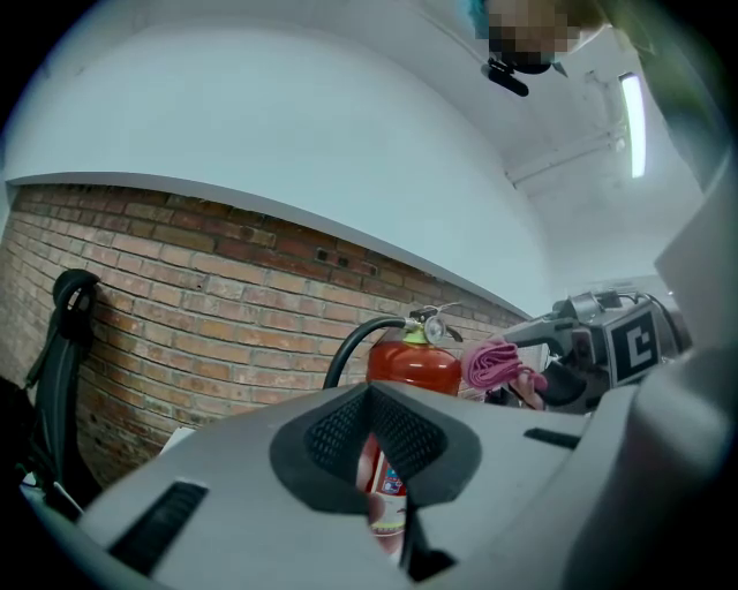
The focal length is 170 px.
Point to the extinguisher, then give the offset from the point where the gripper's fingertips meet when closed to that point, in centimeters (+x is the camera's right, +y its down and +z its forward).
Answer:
(414, 362), offset (4.4, 2.1, 7.5)

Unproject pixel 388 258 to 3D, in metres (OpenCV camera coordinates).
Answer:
(0.080, -0.149, 0.678)

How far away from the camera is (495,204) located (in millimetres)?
938

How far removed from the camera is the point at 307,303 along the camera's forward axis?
52.7 centimetres

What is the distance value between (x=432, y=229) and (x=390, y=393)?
635mm

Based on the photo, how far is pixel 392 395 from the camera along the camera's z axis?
0.09 metres

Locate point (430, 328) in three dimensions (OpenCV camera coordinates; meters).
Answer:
(0.080, 0.042, 0.212)

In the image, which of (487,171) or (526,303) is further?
(526,303)

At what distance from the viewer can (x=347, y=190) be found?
45.0cm

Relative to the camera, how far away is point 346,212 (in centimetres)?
44.7

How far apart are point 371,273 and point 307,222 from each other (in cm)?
28.9

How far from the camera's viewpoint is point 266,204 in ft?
1.26

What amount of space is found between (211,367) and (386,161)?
0.87 m

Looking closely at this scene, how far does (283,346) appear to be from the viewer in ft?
1.58

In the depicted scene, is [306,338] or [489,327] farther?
[489,327]

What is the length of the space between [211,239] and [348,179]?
1.470 feet

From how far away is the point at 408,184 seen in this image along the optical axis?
1.843 feet

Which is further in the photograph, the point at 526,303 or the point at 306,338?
the point at 526,303
